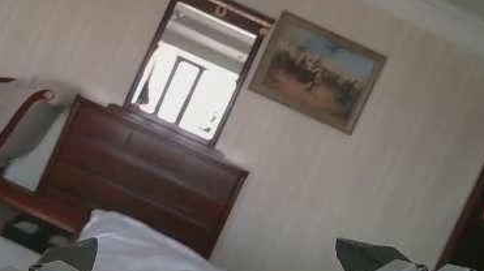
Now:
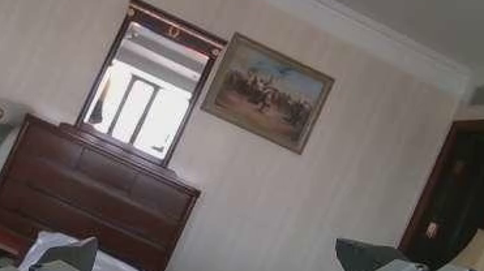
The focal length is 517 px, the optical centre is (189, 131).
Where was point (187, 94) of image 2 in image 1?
[233, 75]
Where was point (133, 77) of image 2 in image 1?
[178, 58]
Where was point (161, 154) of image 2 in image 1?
[208, 134]
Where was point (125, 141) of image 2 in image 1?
[172, 121]
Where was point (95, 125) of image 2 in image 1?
[143, 106]
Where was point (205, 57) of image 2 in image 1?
[252, 37]
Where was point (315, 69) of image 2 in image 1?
[366, 47]
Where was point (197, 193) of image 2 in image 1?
[245, 174]
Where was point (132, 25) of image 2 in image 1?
[178, 5]
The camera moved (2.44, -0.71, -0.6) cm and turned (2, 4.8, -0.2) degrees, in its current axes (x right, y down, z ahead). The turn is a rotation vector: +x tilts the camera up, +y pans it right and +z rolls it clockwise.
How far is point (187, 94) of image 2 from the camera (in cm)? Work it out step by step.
In image 1: (233, 75)
Lens distortion: small
Without the rotation = (233, 75) rotated by (-2, -4.8, 0.2) degrees = (190, 93)
Parallax in x = 190 - 187 = 3 px, too small to triangulate
Estimated depth ≈ 358.6 cm
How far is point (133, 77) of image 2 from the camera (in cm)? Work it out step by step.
In image 1: (178, 58)
Lens distortion: small
Without the rotation = (178, 58) rotated by (-2, -4.8, 0.2) degrees = (135, 76)
Parallax in x = 135 - 133 = 2 px, too small to triangulate
Estimated depth ≈ 355.4 cm
